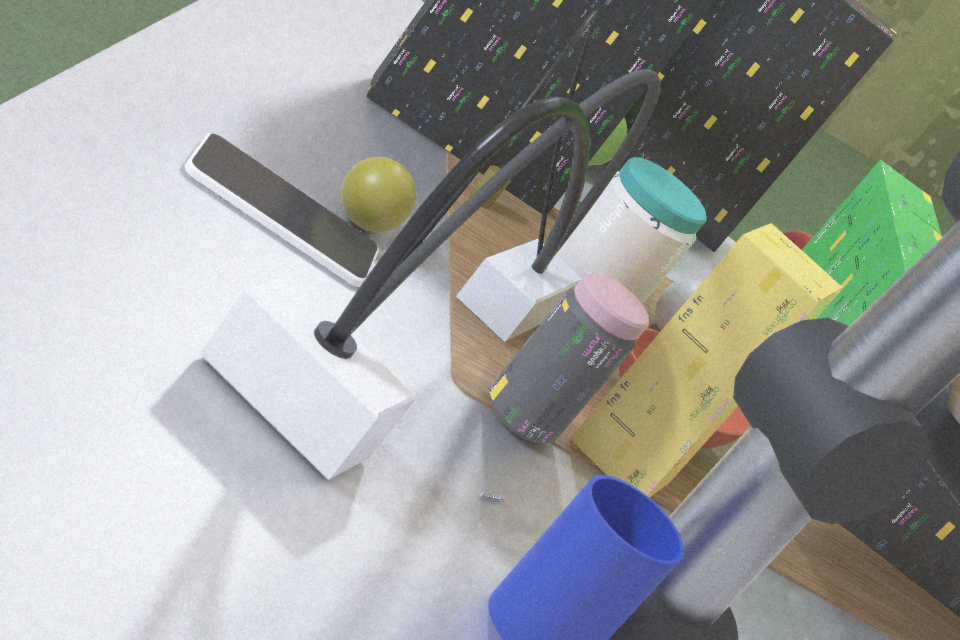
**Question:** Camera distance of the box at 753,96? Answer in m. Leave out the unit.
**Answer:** 1.8

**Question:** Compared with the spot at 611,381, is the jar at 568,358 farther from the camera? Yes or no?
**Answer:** no

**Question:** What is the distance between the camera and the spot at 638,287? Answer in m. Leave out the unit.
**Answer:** 1.5

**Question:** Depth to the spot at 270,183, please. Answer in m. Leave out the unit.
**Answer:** 1.3

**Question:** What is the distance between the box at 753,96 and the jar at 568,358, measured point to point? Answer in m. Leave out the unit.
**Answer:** 0.6

